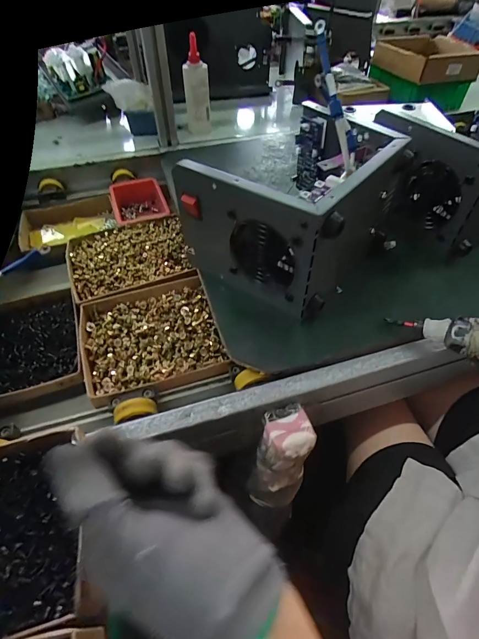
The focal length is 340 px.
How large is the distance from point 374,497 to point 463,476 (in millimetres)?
117

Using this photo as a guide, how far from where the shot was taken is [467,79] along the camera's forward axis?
87.6 centimetres

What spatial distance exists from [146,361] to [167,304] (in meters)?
0.09

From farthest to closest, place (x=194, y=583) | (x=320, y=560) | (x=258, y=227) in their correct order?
(x=320, y=560)
(x=258, y=227)
(x=194, y=583)

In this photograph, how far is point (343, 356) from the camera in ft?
1.31

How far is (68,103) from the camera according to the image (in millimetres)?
811

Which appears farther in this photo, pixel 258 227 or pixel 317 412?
pixel 317 412

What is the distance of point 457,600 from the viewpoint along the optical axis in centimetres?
29.1

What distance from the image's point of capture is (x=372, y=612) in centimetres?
35.4

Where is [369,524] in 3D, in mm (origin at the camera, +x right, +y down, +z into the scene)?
(152, 240, 402)

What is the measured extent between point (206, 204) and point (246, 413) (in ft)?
0.78

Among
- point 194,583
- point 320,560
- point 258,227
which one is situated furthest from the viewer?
point 320,560

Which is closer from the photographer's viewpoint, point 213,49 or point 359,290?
point 359,290

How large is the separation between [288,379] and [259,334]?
0.07 metres

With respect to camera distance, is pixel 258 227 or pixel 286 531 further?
pixel 286 531

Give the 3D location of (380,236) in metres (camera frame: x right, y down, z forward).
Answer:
(0.199, -0.117, 0.484)

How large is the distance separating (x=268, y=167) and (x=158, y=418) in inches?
21.12

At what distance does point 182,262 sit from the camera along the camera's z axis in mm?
563

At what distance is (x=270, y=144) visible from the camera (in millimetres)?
742

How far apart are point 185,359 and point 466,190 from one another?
0.41 m

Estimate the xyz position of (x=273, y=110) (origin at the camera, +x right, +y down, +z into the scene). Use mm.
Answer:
(94, -581, 956)

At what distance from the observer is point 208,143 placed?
736 mm

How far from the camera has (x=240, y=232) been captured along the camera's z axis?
38.5 cm
